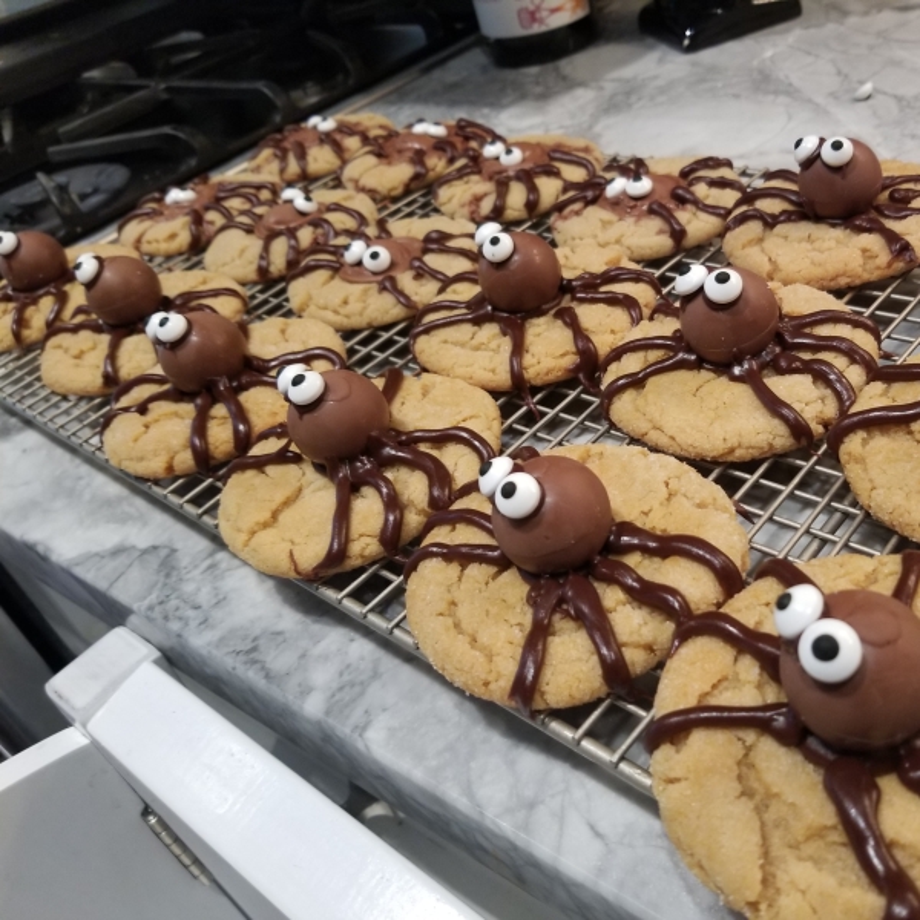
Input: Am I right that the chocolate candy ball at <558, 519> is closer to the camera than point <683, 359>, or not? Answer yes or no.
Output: Yes.
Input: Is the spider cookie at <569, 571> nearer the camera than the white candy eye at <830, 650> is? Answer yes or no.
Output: No.
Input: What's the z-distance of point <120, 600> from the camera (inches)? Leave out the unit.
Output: 13.4
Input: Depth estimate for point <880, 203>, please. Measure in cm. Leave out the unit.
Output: 36.9
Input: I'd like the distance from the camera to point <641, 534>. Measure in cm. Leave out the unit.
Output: 28.3
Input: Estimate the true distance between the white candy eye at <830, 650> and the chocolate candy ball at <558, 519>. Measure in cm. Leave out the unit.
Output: 6.5
